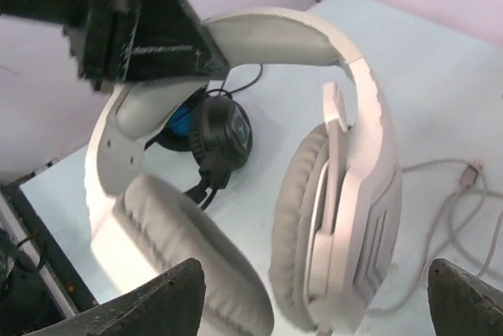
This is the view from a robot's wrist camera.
For the white headphones at (338, 208), what's the left/right correction for the gripper? No need to be exact.
right 1 centimeter
The slim black headphones at (205, 131) right of the gripper?
A: Yes
B: No
B
what depth is the white headphones at (338, 208) at
A: 9 centimeters
B: 19 centimeters
B
In this image, is the rounded-square white ear cup at (296, 196) less than 12 centimeters from the tips of the fingers?
A: Yes
B: No
A
